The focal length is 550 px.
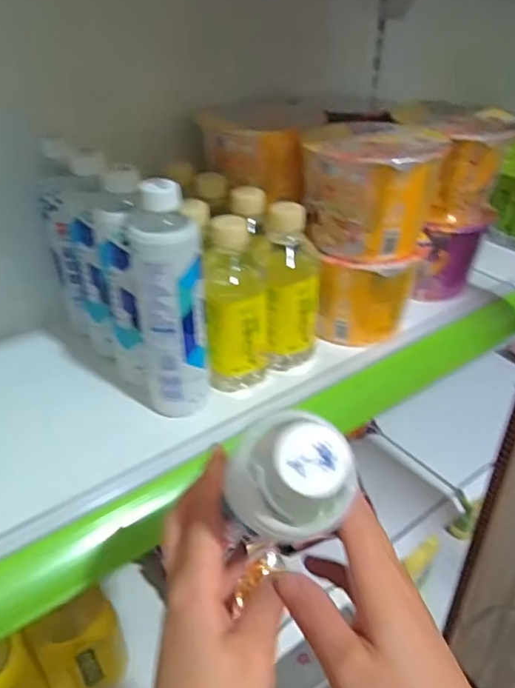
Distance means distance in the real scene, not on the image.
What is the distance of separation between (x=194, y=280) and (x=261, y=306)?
0.282 feet

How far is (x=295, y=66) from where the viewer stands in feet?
3.070

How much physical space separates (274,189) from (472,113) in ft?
0.880

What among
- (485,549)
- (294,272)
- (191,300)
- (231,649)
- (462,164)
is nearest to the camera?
(231,649)

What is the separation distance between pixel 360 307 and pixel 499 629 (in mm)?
692

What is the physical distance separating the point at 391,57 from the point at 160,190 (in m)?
0.553

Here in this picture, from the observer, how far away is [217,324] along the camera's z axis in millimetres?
525

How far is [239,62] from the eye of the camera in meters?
0.964

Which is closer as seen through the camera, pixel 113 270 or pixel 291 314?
pixel 113 270

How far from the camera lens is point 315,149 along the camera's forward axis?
0.531m

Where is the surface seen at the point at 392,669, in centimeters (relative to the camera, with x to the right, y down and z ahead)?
(5.6, 13.6, 22.8)

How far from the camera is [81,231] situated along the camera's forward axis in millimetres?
520

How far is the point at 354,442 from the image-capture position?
100.5cm

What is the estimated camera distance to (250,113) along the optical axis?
65.9cm

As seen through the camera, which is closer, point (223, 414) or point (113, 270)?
point (113, 270)

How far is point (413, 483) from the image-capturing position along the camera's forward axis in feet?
3.205

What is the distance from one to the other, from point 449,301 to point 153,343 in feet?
1.327

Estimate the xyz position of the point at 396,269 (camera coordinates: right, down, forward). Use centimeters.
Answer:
(14.0, -7.5, 55.5)

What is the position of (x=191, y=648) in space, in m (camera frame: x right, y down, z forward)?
(-0.028, 0.131, 0.236)

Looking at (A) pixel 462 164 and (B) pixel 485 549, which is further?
(B) pixel 485 549

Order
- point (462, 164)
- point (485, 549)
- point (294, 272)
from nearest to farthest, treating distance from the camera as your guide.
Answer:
point (294, 272)
point (462, 164)
point (485, 549)

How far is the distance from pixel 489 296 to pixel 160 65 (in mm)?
682

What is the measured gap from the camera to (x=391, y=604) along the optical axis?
243 millimetres
